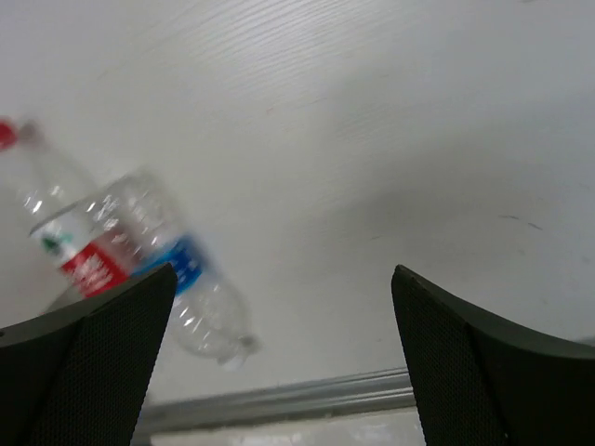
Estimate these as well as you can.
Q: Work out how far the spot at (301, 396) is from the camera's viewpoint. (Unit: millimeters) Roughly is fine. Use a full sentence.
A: The depth at the spot at (301, 396) is 447 mm.
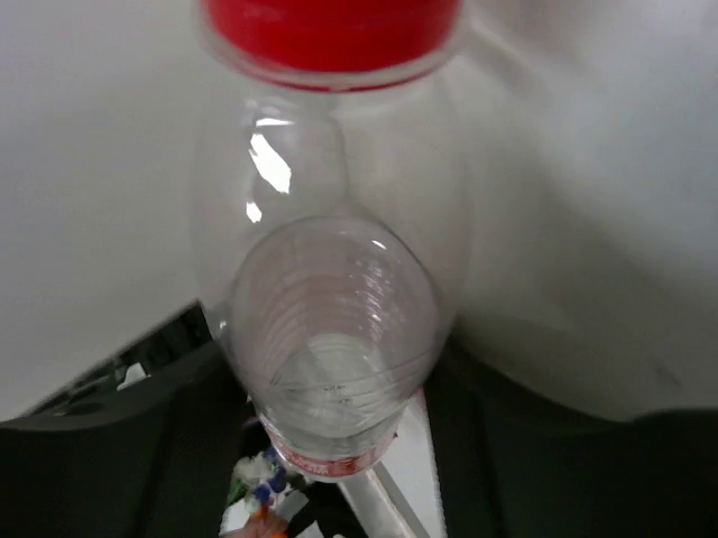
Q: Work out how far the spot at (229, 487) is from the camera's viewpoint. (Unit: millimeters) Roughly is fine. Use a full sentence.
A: The depth at the spot at (229, 487) is 116 mm.
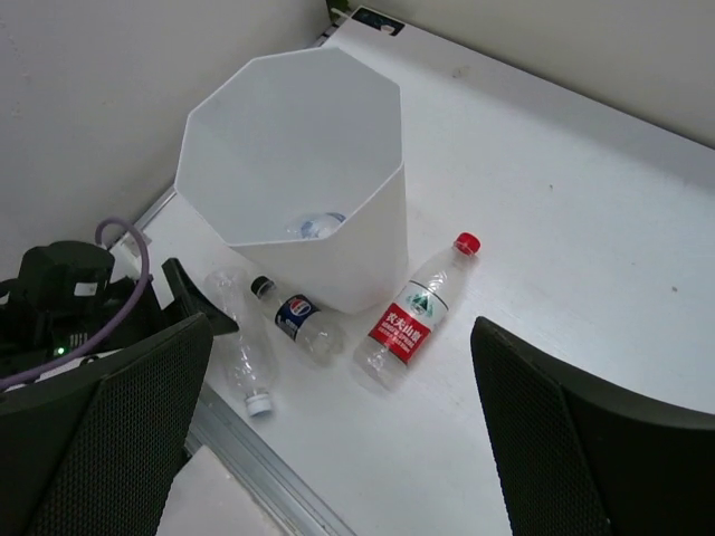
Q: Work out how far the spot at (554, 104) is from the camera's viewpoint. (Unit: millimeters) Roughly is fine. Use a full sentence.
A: The depth at the spot at (554, 104) is 678 mm.
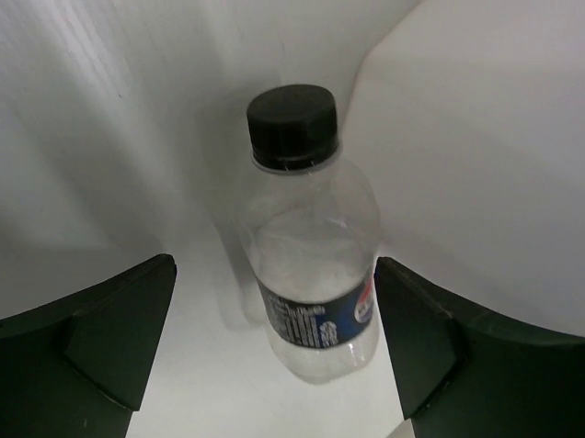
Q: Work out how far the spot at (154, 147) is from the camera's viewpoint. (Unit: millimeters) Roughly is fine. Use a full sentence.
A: The depth at the spot at (154, 147) is 126 mm.
